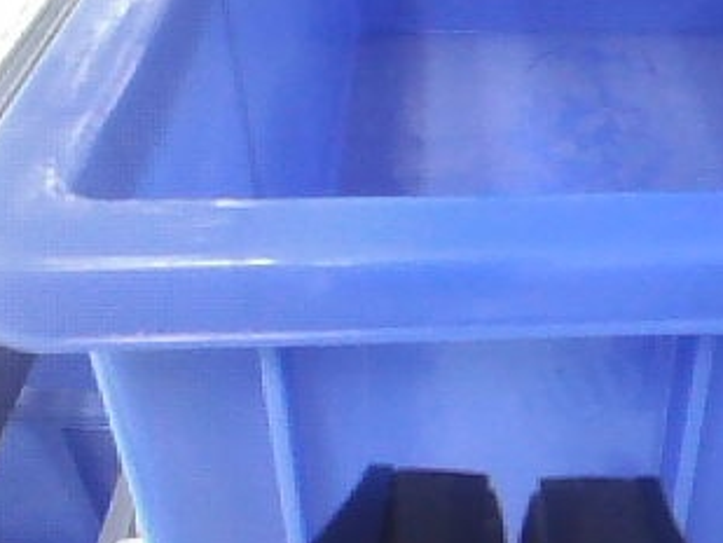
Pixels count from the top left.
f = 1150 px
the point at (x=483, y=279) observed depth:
0.163 m.
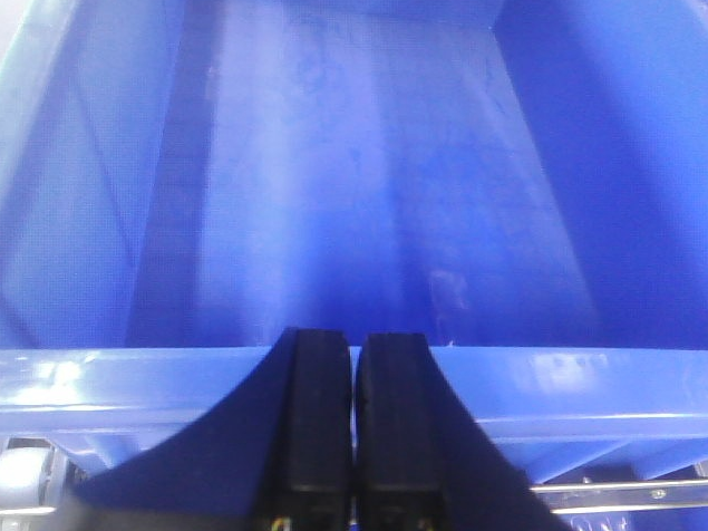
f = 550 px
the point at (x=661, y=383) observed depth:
0.172 m.
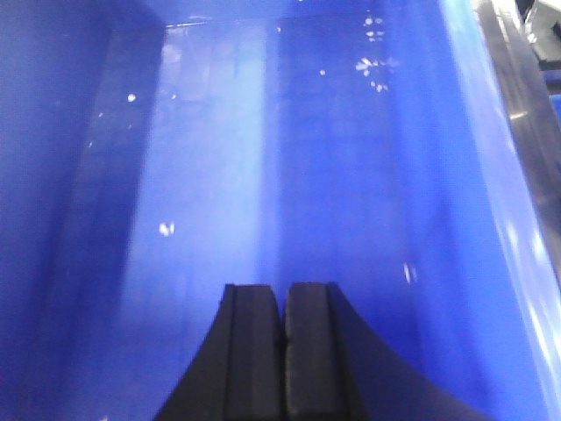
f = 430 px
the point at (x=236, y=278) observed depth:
0.361 m.
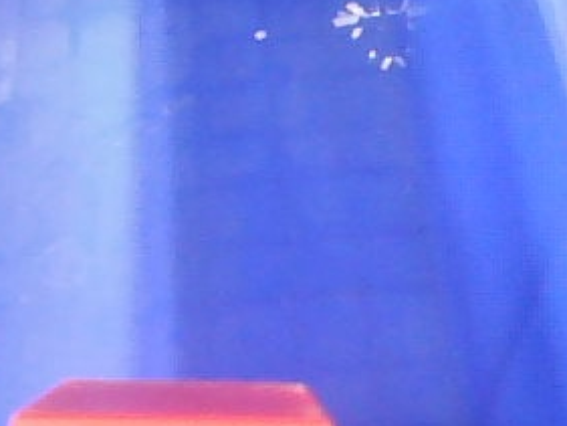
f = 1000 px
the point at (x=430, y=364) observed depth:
0.390 m.
